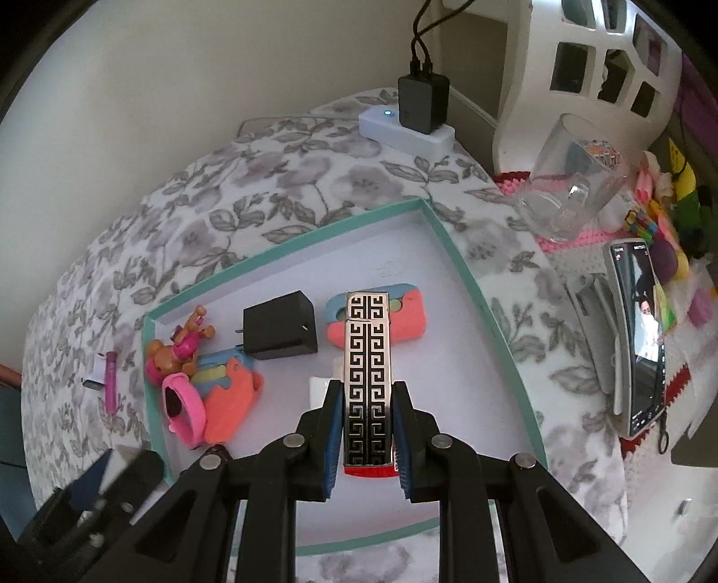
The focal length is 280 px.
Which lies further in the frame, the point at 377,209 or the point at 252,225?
the point at 252,225

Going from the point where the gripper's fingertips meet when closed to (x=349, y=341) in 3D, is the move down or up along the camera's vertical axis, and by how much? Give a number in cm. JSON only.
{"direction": "up", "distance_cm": 2.5}

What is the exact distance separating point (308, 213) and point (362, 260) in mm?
88

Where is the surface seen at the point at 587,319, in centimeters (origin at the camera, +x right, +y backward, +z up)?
(20.3, -19.1, -0.3)

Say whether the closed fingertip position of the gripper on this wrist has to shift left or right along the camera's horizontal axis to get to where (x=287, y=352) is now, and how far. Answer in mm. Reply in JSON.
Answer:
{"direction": "left", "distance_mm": 58}

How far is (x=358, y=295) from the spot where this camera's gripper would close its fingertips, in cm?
4.7

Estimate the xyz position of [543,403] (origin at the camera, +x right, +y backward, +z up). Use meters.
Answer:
(0.140, -0.175, -0.069)

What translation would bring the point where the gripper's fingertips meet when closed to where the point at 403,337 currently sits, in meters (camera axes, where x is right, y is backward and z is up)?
(0.027, -0.065, 0.021)

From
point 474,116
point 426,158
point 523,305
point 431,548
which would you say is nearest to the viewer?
point 431,548

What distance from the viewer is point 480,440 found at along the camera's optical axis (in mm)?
173

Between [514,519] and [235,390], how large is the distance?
7.68 inches

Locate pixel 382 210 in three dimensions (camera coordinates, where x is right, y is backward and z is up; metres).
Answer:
(0.016, -0.221, 0.089)

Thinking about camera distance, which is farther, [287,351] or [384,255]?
[384,255]

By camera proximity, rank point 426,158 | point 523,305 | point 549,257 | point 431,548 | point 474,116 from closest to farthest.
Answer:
point 431,548 → point 523,305 → point 549,257 → point 426,158 → point 474,116

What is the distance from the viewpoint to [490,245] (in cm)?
22.9

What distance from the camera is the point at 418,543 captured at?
152 mm

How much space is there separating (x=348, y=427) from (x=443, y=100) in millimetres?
311

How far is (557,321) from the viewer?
0.195 m

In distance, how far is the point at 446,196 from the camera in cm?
25.5

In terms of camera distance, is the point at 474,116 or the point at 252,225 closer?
the point at 252,225

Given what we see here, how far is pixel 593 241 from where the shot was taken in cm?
23.1

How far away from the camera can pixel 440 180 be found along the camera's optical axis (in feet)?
0.870

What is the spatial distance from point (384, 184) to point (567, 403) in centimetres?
27.4

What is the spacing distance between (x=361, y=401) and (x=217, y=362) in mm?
151

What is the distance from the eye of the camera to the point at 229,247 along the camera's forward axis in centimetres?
27.1

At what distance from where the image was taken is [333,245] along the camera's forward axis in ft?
0.786
